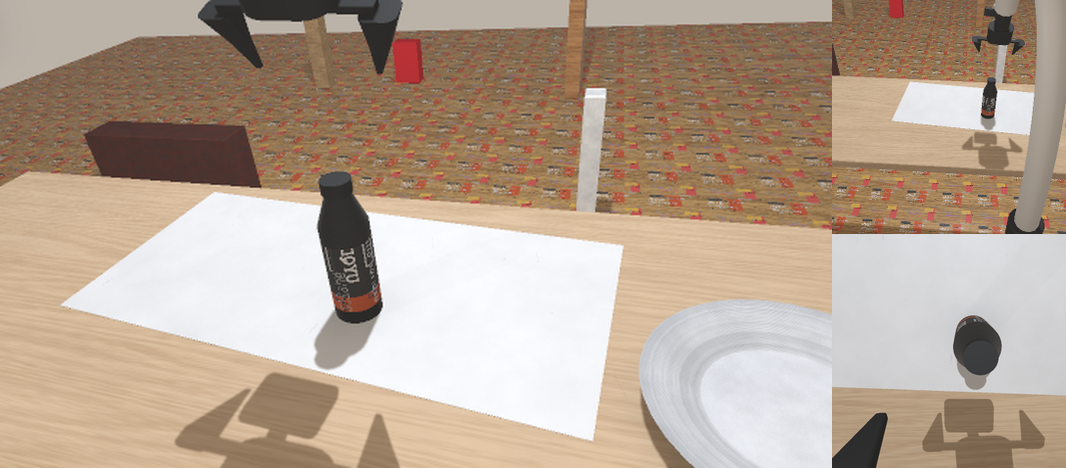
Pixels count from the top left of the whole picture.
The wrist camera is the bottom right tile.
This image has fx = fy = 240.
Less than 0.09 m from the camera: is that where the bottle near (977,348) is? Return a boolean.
false
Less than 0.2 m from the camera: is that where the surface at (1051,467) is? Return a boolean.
false
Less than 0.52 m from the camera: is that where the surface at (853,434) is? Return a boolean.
true
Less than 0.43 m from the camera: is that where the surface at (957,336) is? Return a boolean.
true
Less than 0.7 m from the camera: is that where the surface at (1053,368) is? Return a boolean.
true
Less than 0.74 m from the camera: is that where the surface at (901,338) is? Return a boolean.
true
